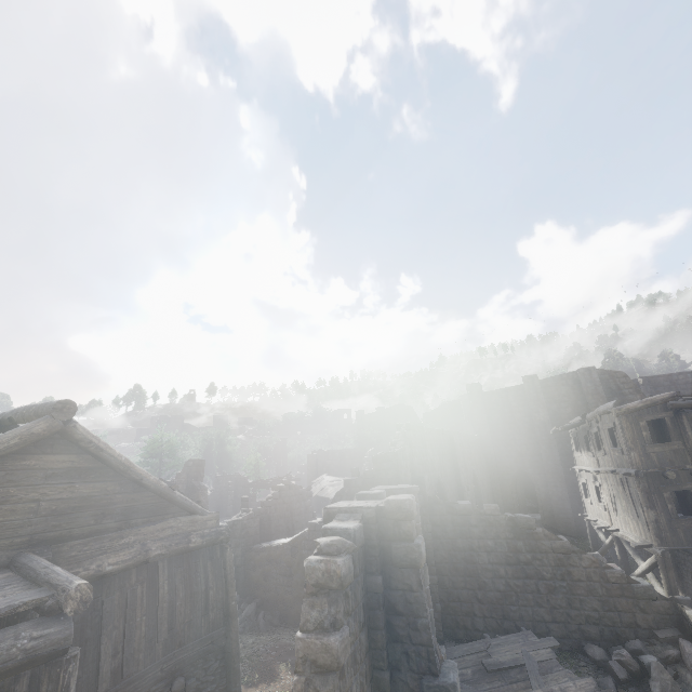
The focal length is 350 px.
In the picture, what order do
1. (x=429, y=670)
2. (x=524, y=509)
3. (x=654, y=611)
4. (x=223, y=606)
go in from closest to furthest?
(x=429, y=670) → (x=223, y=606) → (x=654, y=611) → (x=524, y=509)

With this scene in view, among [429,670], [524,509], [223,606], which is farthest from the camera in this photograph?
[524,509]

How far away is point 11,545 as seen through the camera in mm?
6535

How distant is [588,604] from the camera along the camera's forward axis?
13328 millimetres

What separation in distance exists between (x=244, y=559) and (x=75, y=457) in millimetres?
14412

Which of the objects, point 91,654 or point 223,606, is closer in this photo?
point 91,654

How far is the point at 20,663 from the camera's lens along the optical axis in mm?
4664

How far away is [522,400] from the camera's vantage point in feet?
102

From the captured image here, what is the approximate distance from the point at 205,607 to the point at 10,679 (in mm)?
4066

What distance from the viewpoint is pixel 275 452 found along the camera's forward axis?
208ft

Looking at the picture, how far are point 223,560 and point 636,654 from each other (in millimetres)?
14385

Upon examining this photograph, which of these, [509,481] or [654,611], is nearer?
[654,611]

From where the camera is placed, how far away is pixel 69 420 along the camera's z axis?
7.55m

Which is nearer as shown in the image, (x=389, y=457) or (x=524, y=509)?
(x=389, y=457)

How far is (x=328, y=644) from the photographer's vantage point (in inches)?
219

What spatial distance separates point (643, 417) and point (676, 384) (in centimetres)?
2611

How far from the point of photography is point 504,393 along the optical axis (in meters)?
32.1

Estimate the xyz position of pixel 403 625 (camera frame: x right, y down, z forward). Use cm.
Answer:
(123, 595, 737)

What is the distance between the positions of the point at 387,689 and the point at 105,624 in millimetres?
5961

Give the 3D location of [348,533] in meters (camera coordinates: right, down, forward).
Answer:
(0.06, 3.85, 7.11)

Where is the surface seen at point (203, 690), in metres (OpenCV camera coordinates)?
(-3.51, 8.51, 8.55)

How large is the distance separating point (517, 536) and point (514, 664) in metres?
4.56

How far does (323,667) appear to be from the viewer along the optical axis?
5477mm
